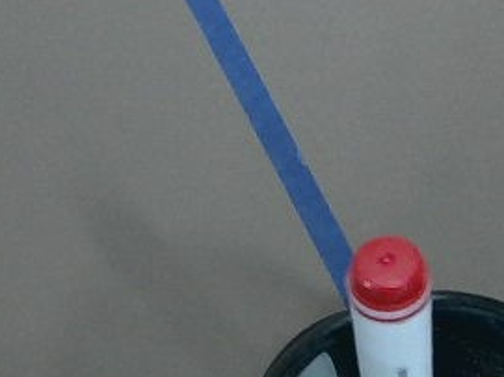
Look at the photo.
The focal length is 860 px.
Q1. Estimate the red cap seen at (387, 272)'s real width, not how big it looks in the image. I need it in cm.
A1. 1.4 cm

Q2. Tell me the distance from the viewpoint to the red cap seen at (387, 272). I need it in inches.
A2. 6.1 in

